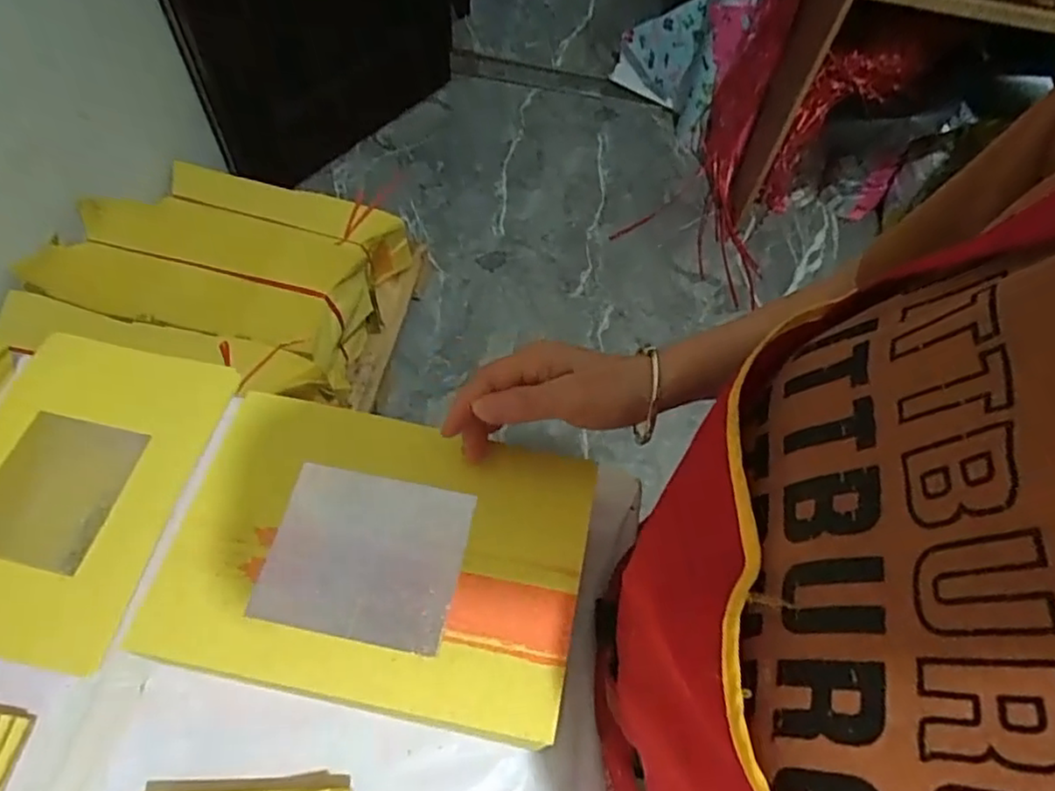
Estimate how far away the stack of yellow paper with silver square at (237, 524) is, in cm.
36.5
